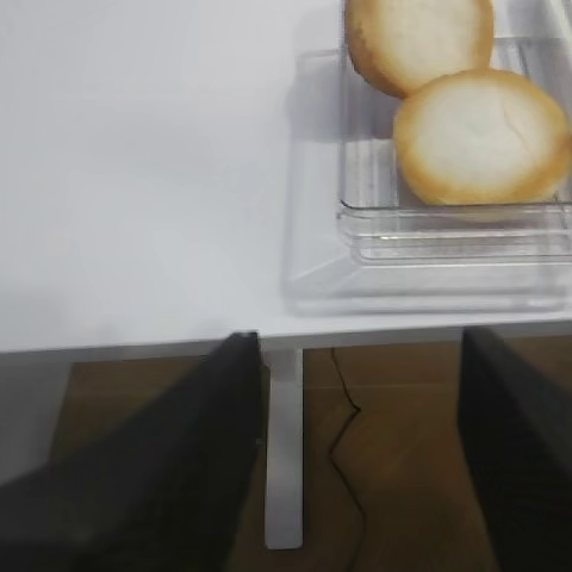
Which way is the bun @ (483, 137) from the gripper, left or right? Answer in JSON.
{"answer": "right"}

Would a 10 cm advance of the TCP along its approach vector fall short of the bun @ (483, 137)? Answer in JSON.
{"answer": true}

